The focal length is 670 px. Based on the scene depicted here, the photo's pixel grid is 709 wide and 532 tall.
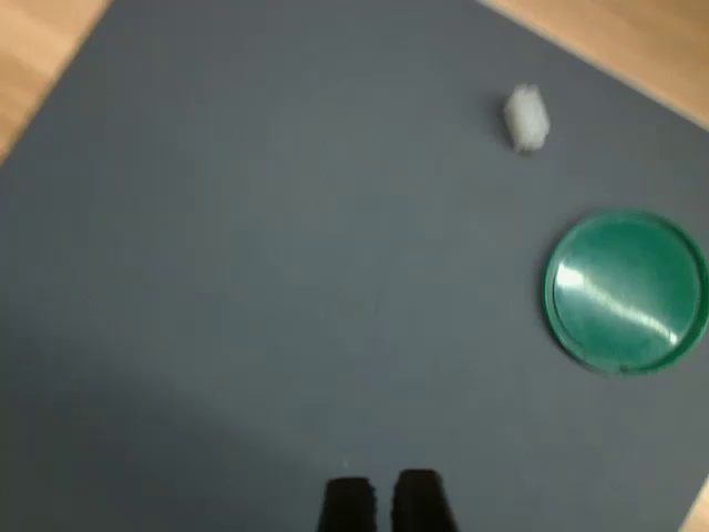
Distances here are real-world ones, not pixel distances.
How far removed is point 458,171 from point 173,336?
0.172 m

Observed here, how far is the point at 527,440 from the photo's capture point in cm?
35.0

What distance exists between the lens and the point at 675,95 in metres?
0.375

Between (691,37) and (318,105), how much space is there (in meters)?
0.213

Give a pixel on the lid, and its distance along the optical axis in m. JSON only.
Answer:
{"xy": [627, 290], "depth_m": 0.358}

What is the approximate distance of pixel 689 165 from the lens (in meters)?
0.370

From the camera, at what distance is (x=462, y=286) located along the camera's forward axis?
1.166 feet

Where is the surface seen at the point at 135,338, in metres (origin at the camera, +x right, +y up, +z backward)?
(-0.111, -0.036, -0.342)

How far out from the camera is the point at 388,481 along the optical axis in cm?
34.3

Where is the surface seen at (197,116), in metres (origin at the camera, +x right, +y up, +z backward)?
(-0.083, 0.079, -0.356)

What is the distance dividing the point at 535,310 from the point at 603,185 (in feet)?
0.256

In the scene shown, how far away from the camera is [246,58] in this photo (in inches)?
14.24

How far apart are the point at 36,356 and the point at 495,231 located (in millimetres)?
243

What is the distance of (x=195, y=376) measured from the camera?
342mm

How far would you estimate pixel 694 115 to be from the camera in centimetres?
37.4

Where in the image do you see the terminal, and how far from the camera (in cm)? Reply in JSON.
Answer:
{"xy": [525, 116], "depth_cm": 34.7}
